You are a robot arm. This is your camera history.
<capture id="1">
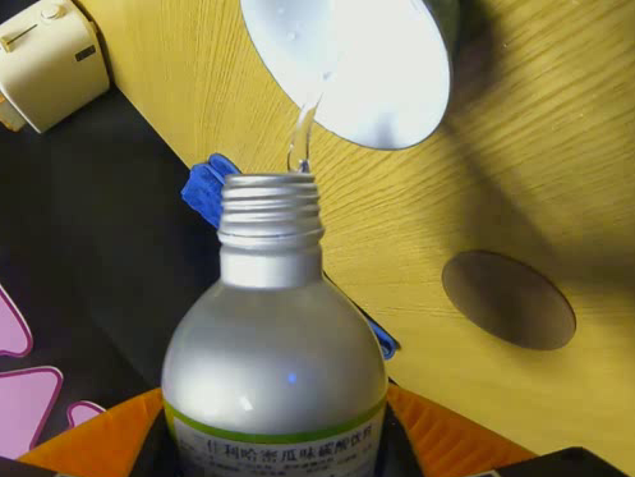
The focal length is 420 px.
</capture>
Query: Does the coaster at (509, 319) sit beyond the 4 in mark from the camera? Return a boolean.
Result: True
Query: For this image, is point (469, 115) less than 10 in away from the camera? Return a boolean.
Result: True
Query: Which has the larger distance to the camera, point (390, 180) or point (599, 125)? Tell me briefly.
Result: The farther one is point (390, 180).
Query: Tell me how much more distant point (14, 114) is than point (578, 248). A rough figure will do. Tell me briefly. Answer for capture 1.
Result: Around 10 in deeper.
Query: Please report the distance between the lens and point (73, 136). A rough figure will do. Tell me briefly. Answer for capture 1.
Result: Estimated at 19 in.
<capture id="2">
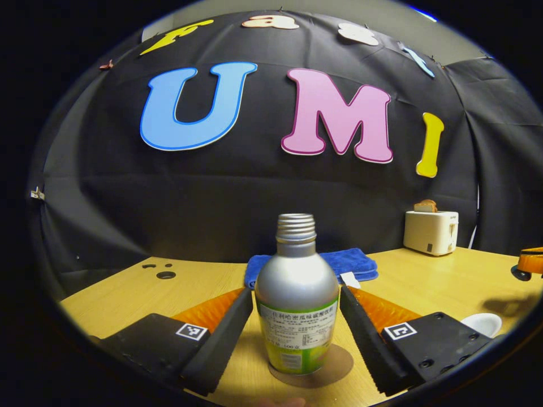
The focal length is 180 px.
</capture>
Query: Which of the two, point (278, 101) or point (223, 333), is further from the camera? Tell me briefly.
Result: Point (278, 101) sits farther back.
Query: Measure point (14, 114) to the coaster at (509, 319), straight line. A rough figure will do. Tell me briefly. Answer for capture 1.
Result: They're about 25 in apart.
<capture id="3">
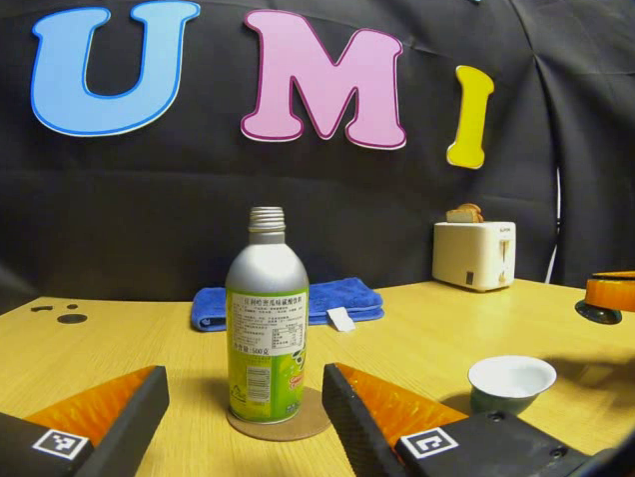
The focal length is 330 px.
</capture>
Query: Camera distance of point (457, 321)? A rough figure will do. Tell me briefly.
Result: Looks like 18 in.
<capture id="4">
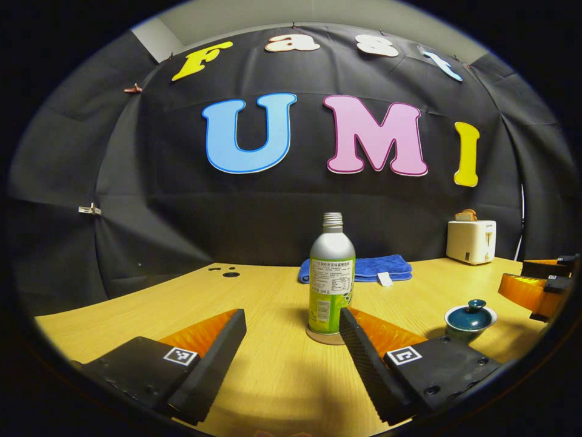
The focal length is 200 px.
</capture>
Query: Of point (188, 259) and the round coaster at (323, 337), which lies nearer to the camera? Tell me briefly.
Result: The nearer one is the round coaster at (323, 337).
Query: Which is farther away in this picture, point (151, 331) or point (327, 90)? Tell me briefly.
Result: Probably point (327, 90).
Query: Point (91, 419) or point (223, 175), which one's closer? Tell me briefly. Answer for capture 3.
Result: Point (91, 419), I think.
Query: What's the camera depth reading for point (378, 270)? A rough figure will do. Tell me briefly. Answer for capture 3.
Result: It's roughly 27 in from the lens.
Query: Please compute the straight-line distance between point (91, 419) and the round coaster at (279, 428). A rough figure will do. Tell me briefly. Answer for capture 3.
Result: I'd say 6 in.
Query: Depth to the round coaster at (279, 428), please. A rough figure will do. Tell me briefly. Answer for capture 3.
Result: Close to 8 in.
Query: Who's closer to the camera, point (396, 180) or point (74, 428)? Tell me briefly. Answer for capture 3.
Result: Closer: point (74, 428)
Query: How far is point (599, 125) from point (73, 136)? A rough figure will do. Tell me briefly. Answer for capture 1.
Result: Close to 24 in.
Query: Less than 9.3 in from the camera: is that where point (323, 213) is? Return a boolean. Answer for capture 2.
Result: False
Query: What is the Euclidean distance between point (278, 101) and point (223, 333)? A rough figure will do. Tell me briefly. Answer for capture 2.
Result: Around 18 in.
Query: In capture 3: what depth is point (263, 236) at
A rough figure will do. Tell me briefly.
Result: It's 8 in away.
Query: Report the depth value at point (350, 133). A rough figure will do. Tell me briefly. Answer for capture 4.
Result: The camera is 19 in from point (350, 133).
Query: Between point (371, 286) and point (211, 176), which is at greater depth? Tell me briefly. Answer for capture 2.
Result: Point (211, 176).
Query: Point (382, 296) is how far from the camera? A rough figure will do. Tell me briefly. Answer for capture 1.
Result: Somewhere near 15 in.
